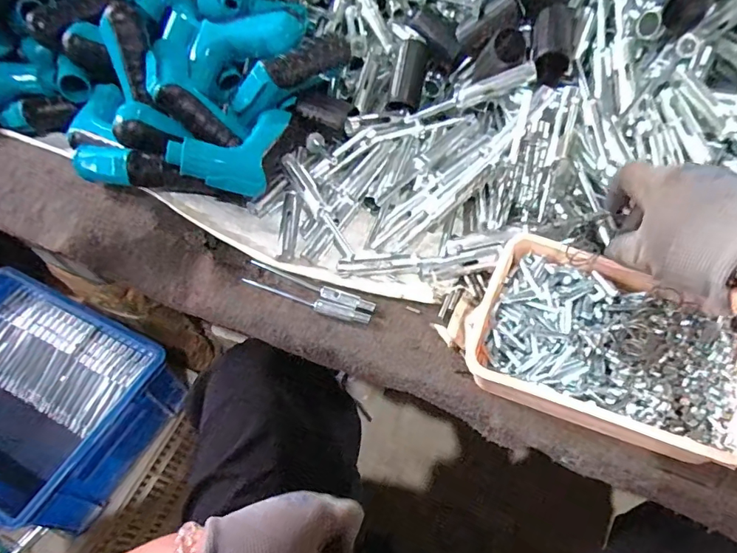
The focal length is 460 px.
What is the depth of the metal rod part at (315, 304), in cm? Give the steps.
Edges: (243, 283), (374, 310)
Actual span ≈ 11.9 cm
Span in pixels = sqrt((374 - 243)^2 + (310 - 283)^2) = 134 px
Distance from the camera = focal length * actual span / span in pixels = 460 * 11.9 / 134 = 40.9 cm
